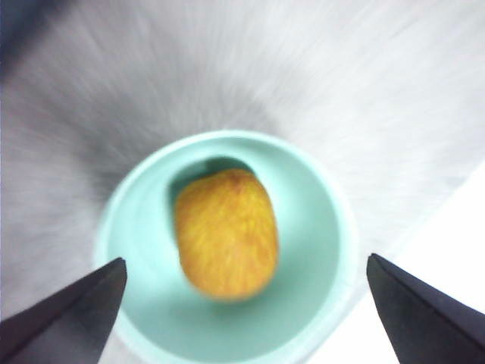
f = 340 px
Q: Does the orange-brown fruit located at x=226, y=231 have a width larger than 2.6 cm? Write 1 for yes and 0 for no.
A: 1
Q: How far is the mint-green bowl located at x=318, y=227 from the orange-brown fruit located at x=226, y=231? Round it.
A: roughly 5 cm
